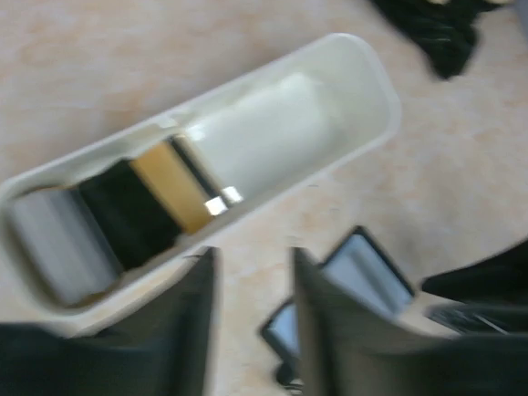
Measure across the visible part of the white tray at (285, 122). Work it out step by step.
True size ≈ 34.3 cm
Edge pixels: (2, 272), (396, 94)
Size in the image = √((396 − 2)² + (272 − 94)²) = 432 px
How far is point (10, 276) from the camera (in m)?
0.24
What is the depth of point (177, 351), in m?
0.08
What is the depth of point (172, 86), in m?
0.37
